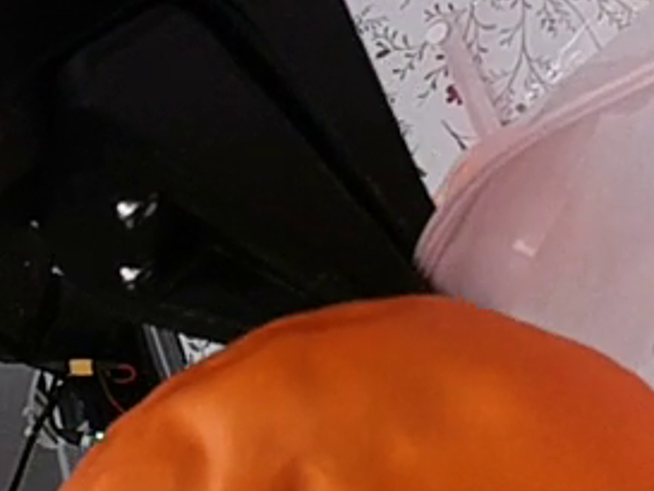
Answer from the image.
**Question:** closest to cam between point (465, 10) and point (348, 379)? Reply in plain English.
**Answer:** The closer one is point (348, 379).

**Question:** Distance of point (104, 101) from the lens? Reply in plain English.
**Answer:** Approximately 102 mm.

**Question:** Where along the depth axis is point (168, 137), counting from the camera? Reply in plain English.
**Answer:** I'd say 104 mm.

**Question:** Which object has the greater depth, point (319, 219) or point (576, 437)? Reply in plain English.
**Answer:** The farther one is point (319, 219).

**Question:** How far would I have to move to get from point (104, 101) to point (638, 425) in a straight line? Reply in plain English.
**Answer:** 74 mm

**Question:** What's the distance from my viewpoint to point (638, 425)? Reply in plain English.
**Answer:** I'd say 69 mm.

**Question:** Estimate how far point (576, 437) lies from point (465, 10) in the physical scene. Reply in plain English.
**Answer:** Just about 473 mm.

